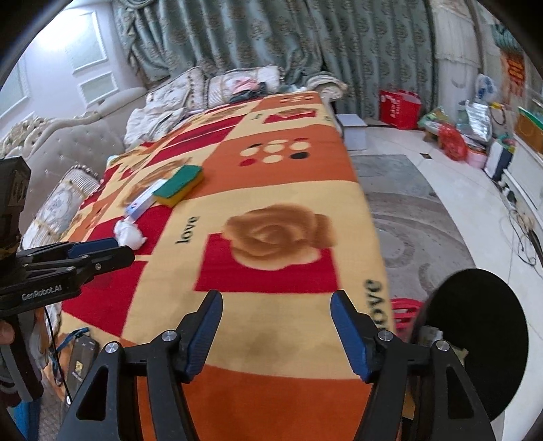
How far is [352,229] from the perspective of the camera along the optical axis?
0.24 meters

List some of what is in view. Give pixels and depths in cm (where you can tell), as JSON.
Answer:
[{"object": "black trash bin", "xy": [475, 343]}, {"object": "red bag", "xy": [400, 109], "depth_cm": 132.9}]

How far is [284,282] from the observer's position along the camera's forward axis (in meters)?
0.21

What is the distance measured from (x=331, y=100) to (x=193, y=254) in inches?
48.63

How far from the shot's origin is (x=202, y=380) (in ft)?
0.51

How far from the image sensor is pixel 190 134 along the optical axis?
673 millimetres

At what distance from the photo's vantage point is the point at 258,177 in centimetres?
34.9

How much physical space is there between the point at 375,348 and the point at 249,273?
0.17 m

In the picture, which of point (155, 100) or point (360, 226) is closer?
point (360, 226)

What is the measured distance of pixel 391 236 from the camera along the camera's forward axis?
785mm

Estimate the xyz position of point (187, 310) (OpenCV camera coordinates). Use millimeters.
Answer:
(-95, 77, 211)

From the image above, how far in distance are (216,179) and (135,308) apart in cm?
26.7

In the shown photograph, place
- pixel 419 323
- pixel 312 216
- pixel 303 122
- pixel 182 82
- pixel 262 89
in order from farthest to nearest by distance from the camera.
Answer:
pixel 182 82
pixel 262 89
pixel 303 122
pixel 312 216
pixel 419 323

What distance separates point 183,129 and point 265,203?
75.2cm

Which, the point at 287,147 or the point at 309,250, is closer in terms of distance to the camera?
the point at 309,250

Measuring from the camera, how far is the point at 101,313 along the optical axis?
0.23 meters

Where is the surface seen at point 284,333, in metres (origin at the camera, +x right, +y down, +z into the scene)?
(0.010, 0.084, 0.176)

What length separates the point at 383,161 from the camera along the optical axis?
114.7 centimetres
